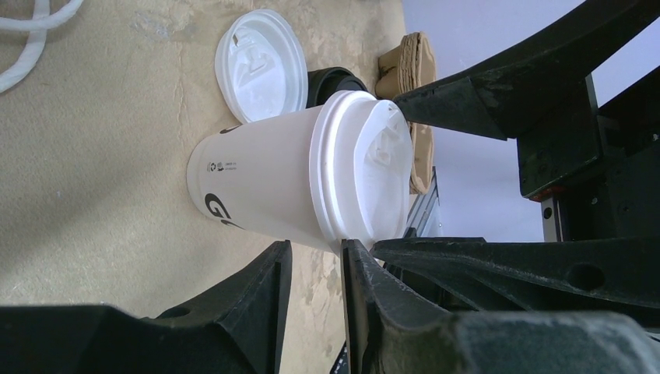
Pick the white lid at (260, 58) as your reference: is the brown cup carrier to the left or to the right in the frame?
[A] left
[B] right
B
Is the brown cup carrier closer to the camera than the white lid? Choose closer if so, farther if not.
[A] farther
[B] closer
A
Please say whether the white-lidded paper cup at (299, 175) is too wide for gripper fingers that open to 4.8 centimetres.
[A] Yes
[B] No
A
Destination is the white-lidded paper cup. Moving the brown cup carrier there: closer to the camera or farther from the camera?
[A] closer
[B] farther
A
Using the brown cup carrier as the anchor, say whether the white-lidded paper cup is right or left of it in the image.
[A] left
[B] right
A
